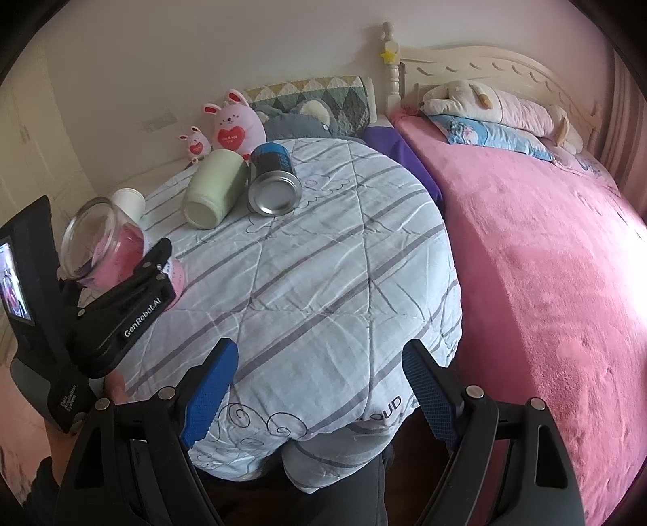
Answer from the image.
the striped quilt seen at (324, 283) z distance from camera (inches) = 8.8
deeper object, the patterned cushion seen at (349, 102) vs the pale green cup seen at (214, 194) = patterned cushion
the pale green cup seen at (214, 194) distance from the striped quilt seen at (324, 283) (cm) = 18.4
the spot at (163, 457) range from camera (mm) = 44
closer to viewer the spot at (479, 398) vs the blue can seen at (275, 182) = spot at (479, 398)
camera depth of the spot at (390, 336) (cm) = 18.8
